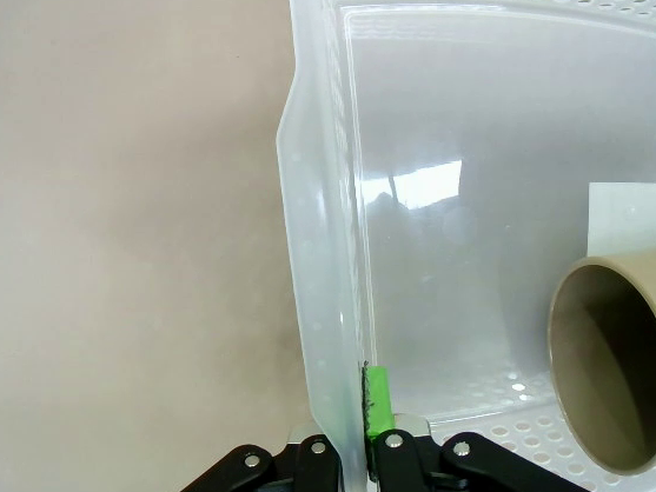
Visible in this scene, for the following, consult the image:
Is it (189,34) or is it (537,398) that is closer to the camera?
(189,34)

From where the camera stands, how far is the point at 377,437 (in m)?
0.11

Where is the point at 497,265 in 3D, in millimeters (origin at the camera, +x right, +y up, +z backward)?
(75, -8, -177)

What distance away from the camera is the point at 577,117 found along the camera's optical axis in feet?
0.53

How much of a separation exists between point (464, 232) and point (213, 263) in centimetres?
10.9

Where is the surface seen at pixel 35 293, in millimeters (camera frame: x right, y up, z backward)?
(-157, -24, -191)

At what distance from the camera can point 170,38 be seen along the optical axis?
0.527ft

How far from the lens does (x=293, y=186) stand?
9.4cm

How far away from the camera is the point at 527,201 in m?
0.17

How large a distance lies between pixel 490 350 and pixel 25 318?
247mm

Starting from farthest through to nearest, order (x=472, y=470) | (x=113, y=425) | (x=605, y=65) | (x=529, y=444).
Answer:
(x=113, y=425) → (x=529, y=444) → (x=605, y=65) → (x=472, y=470)

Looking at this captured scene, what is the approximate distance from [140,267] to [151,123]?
66 mm

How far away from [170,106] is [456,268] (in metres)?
0.14

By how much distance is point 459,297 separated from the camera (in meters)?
0.18

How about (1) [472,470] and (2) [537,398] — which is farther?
(2) [537,398]

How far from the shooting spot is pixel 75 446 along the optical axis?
215 millimetres

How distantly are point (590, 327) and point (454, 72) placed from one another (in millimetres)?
131

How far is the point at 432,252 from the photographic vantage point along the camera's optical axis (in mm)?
177

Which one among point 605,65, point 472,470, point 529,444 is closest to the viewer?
point 472,470

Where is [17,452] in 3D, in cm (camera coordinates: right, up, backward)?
(-22.7, -14.6, -22.3)

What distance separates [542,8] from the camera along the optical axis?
148mm

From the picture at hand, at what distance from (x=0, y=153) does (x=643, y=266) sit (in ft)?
0.96

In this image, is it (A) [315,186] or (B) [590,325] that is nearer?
(A) [315,186]
